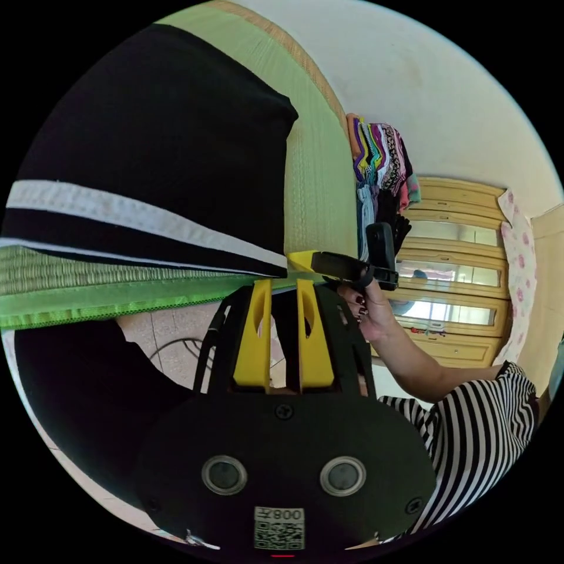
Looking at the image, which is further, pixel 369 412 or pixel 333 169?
pixel 333 169

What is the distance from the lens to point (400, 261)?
1600 millimetres

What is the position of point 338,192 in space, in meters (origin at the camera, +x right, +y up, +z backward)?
(0.207, 0.374, -0.573)

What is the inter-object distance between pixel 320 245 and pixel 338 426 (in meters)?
0.44

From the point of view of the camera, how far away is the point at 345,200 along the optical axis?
0.66 meters

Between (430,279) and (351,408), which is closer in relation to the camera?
(351,408)

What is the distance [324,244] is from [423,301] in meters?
1.83

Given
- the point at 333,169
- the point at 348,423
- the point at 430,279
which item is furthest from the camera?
the point at 430,279

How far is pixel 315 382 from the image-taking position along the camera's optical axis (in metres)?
0.06

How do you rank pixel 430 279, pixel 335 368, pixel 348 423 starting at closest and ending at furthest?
1. pixel 348 423
2. pixel 335 368
3. pixel 430 279

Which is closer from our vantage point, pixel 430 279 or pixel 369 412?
pixel 369 412

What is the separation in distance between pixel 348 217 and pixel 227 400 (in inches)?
31.89

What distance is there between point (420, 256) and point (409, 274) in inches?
9.73

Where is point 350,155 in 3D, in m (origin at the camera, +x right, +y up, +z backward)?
(0.397, 0.806, -0.775)

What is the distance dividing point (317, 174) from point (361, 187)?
0.65 m

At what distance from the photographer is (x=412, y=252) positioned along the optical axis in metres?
1.52

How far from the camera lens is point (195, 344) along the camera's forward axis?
94.4 centimetres

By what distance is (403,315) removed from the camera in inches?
66.07

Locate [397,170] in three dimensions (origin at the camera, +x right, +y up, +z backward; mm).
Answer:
(685, 720, -717)

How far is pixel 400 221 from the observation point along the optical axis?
44.43 inches

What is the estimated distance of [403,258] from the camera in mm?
1582

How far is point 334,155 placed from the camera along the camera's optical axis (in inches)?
21.16

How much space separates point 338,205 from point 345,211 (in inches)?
3.92
